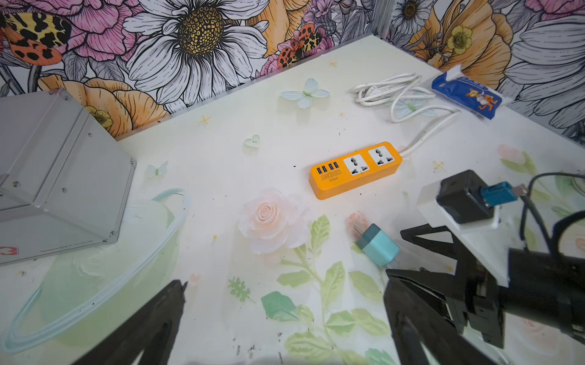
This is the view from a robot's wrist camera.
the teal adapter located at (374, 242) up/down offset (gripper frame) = 11 cm down
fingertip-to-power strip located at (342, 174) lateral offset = 9 cm to the right
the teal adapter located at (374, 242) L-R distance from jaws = 12 cm to the right
